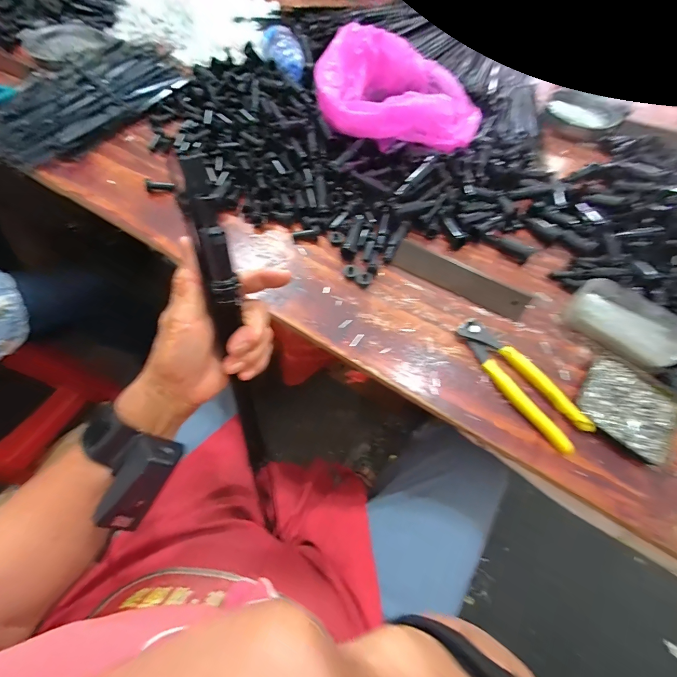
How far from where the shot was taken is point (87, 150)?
48.7 centimetres

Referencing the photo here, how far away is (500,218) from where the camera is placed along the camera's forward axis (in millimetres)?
475

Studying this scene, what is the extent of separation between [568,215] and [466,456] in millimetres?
388

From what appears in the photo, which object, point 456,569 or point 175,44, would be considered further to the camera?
point 175,44

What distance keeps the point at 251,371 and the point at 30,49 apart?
2.661 feet

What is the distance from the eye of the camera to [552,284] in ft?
1.431

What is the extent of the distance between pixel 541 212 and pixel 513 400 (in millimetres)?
303

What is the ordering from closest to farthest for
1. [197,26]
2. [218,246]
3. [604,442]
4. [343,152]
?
1. [218,246]
2. [604,442]
3. [343,152]
4. [197,26]

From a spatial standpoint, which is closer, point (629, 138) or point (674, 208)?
point (674, 208)

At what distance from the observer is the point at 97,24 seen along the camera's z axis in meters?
0.661

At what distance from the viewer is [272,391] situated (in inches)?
40.93

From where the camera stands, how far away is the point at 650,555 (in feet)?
1.160

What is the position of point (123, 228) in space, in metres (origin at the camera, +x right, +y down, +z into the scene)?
(-0.314, -0.161, 0.478)

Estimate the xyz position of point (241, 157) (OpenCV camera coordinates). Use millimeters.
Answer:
(-141, -263, 474)

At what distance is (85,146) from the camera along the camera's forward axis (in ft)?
1.594

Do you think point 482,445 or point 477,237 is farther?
point 477,237

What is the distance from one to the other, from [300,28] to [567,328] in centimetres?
69.5

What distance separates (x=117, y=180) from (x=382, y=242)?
1.282ft

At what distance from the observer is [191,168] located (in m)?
0.478

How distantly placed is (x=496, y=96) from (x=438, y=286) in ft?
1.362

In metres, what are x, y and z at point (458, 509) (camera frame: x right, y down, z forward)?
(0.169, 0.242, 0.461)

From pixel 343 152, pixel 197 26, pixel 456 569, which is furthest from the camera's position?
pixel 197 26

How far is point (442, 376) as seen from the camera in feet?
1.227
